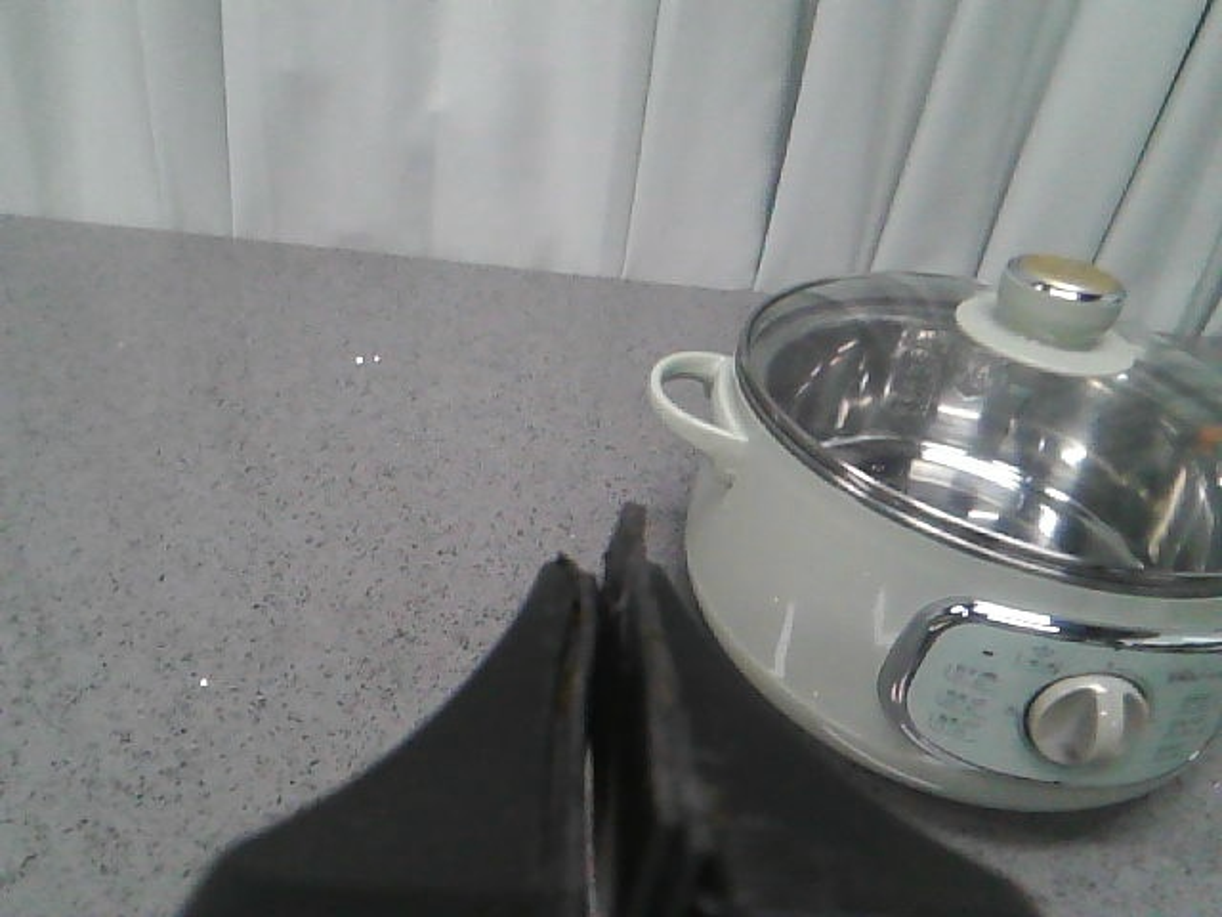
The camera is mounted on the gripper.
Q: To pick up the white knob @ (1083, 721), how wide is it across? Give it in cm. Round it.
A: about 4cm
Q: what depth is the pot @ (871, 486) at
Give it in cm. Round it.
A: about 33cm
